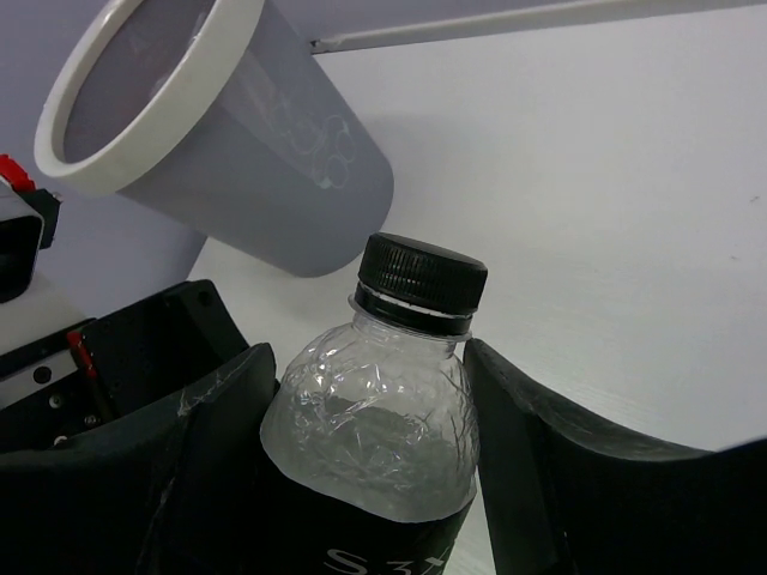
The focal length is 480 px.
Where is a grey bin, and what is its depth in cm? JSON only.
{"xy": [193, 108], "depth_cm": 32.1}
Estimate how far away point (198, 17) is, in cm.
47.5
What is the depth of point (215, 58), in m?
0.32
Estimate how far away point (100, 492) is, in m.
0.06
